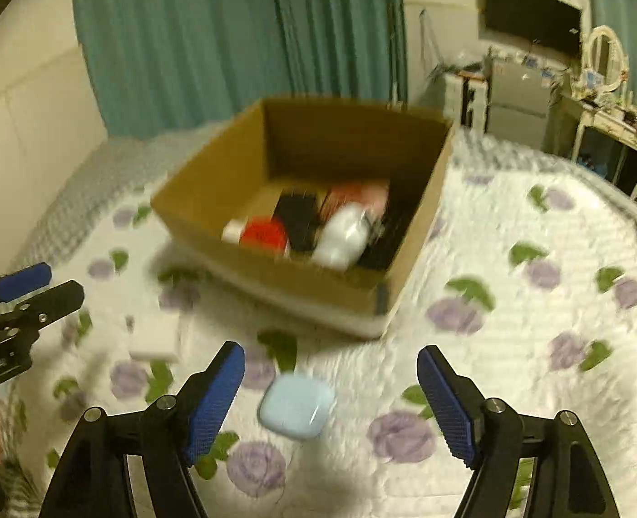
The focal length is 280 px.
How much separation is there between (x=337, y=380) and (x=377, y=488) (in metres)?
0.09

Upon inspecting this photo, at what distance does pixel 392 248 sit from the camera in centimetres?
25.0

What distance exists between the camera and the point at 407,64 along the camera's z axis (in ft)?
5.21

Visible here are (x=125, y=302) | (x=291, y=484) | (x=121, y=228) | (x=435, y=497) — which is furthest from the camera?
(x=121, y=228)

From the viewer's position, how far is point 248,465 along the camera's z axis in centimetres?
16.0

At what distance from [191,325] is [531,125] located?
193.2 centimetres

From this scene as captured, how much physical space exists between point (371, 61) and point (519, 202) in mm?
2018

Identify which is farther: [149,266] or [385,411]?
[149,266]

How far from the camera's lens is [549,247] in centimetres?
23.2

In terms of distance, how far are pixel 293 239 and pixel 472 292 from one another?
171 millimetres

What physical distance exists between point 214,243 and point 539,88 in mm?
1883

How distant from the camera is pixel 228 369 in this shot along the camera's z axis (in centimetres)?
9.3

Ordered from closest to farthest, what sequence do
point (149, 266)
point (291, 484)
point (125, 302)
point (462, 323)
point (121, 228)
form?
point (291, 484), point (462, 323), point (125, 302), point (149, 266), point (121, 228)

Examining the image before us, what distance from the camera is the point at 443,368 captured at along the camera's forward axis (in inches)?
3.33

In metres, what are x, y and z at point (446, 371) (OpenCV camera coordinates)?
(0.043, 0.038, 0.083)

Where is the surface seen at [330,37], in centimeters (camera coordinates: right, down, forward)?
(6.8, -167.9, 163.2)

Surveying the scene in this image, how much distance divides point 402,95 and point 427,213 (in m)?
2.07

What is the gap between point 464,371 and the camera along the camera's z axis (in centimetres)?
18.2

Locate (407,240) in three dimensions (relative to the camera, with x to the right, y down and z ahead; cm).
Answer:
(5.0, -1.1, 15.3)

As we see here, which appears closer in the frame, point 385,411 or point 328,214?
point 385,411

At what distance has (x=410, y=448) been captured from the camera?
0.15 meters

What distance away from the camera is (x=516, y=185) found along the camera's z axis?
0.937 ft

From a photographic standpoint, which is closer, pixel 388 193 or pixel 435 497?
pixel 435 497
